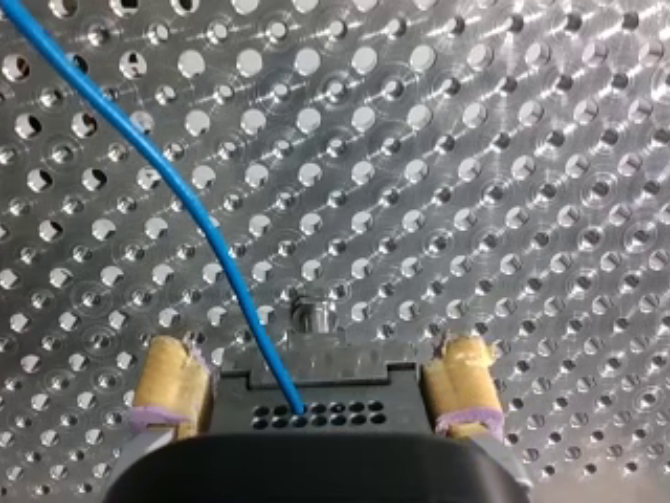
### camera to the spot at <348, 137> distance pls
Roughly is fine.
232 mm.

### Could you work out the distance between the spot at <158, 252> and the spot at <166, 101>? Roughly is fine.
59 mm.

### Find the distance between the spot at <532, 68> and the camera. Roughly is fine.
227 mm.

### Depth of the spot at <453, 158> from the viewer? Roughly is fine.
238 mm.

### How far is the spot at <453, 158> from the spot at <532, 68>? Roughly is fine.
40 mm.

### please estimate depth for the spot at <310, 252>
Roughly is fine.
250 mm.

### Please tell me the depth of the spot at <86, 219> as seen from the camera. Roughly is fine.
238 mm.

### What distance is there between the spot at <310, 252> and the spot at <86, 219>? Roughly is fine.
87 mm.

